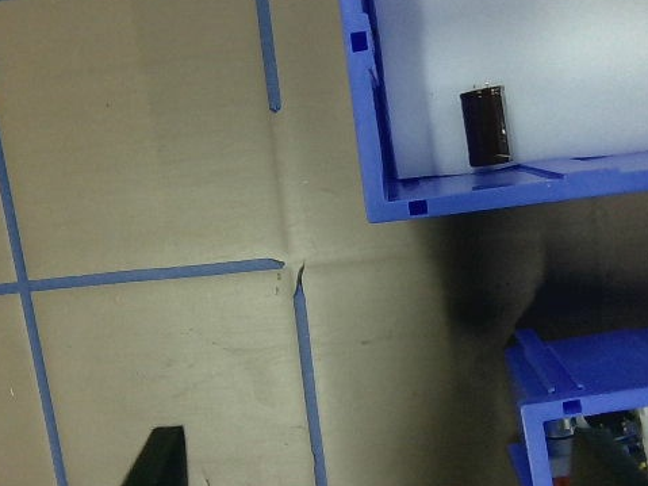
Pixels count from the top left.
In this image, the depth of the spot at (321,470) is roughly 541 mm.
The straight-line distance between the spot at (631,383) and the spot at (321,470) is 275 mm.
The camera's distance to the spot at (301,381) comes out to 529 mm.
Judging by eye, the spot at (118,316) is 537 mm from the camera.
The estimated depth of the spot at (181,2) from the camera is 484 mm.
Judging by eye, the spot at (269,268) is 514 mm from the camera.
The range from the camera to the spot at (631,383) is 369 mm.
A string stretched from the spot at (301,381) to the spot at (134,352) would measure 147 mm.
